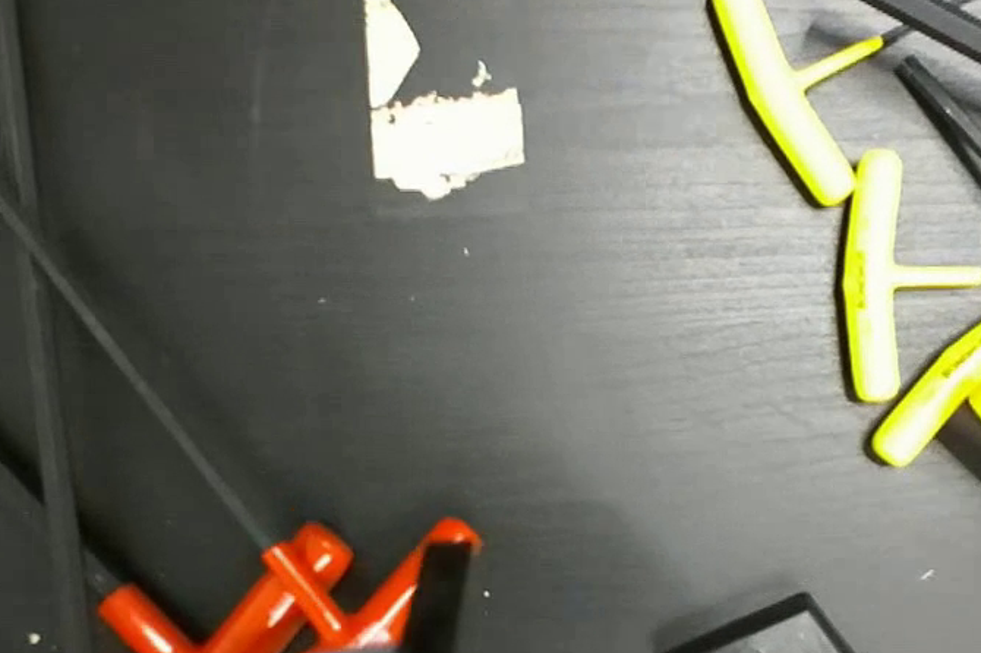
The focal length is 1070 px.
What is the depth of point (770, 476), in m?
0.361
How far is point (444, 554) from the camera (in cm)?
14.7
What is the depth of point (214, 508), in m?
0.362
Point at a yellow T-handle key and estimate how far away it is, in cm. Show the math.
Position in the image: (880, 274)
Edge pixels: (841, 271), (966, 286)
Size in pixels = √((966 − 841)² + (286 − 271)²) = 126 px
Actual size ≈ 4.3 cm
Distance = focal length × actual size / size in pixels = 1070 × 4.3 / 126 = 36.5 cm
